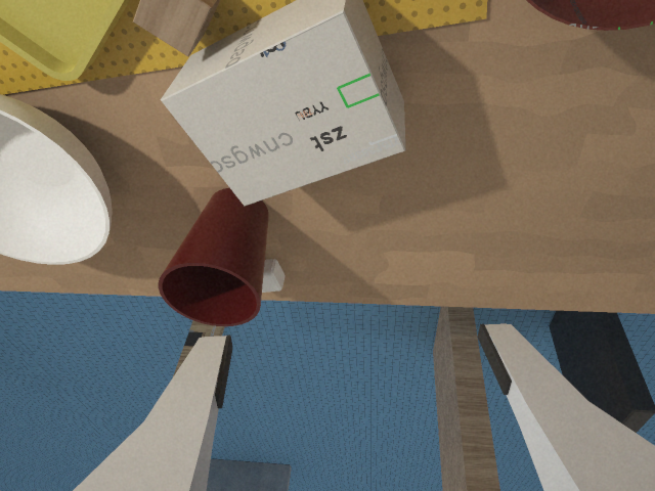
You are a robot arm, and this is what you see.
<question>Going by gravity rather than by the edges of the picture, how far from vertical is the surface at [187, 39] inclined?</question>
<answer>90°</answer>
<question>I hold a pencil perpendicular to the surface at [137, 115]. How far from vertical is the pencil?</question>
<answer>0°</answer>
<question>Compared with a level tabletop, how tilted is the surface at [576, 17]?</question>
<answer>87°</answer>
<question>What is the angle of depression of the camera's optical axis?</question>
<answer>44°</answer>
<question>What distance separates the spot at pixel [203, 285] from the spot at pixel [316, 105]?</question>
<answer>19.3 centimetres</answer>
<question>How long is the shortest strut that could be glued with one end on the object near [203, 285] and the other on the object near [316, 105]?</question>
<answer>3.4 centimetres</answer>
